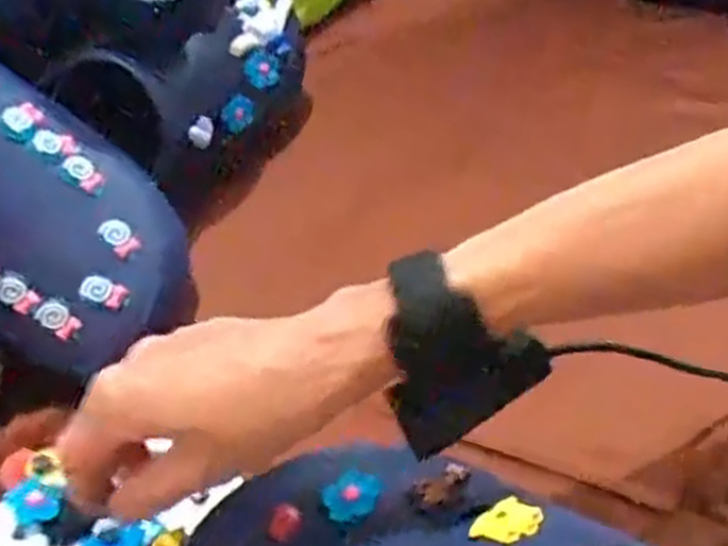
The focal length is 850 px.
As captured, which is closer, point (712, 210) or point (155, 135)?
point (712, 210)

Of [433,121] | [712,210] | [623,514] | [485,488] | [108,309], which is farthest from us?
[433,121]

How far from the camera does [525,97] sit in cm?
72.2

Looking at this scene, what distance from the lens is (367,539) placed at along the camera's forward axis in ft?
1.240

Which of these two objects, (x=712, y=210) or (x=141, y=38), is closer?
(x=712, y=210)

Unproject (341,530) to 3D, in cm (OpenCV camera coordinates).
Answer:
(-0.7, 11.3, 38.4)

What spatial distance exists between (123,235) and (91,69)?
0.372ft

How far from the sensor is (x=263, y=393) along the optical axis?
1.098 ft

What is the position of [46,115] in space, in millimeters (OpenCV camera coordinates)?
(-168, -88, 523)

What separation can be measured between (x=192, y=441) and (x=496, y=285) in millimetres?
133

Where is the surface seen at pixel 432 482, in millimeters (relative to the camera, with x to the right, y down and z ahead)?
(32, 94, 386)

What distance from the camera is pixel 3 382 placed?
527mm

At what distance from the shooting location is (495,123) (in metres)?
0.744

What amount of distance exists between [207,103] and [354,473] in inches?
11.57

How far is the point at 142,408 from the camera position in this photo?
0.347 metres

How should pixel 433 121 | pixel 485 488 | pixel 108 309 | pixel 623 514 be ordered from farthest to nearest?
pixel 433 121
pixel 108 309
pixel 623 514
pixel 485 488

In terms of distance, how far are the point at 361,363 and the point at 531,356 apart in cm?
8.5

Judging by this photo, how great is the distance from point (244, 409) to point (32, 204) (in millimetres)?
248

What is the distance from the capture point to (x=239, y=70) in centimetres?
61.0

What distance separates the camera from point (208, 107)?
592mm

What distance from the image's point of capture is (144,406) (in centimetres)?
34.7

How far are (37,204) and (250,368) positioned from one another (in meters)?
0.241
